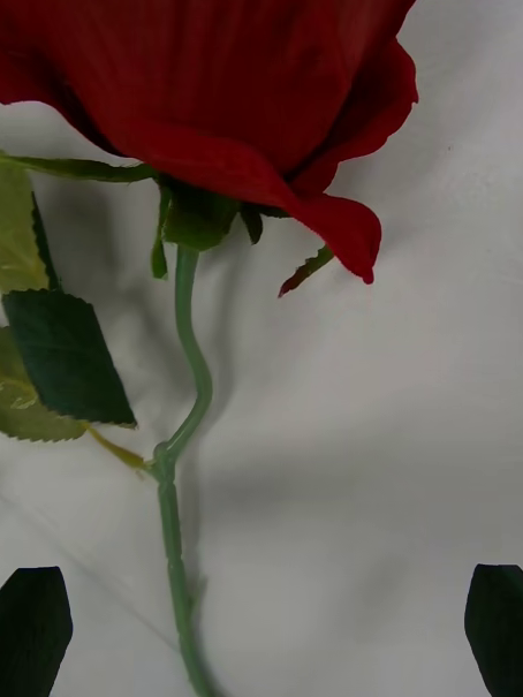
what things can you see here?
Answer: there's a fake-looking flower with a stem and leaves on a pale surface, plus two dark gripper tips.
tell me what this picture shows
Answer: a red rose that looks artificial is lying on a whitish surface, with the dark tips of a gripper at the lower corners.
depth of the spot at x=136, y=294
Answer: 133 millimetres.
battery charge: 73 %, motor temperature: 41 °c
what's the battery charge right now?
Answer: 73 %
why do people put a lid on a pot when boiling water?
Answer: it keeps the heat in so the water boils faster.
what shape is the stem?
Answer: it's long and thin, with a wavy bend in its upper part.
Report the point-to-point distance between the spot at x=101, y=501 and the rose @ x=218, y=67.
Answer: 136 millimetres.
